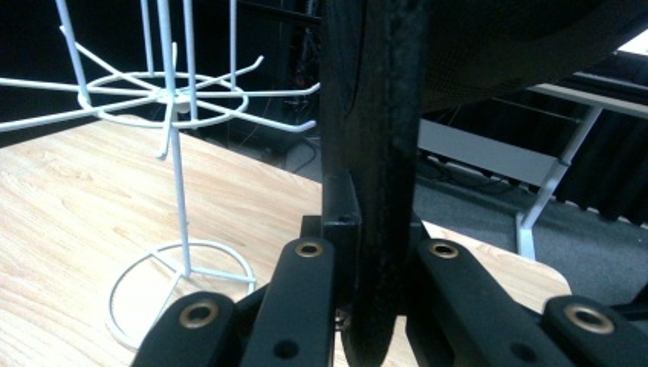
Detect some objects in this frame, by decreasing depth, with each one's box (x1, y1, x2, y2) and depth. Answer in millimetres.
- black curtain: [428, 57, 648, 225], 1917 mm
- white desk: [419, 84, 648, 260], 1626 mm

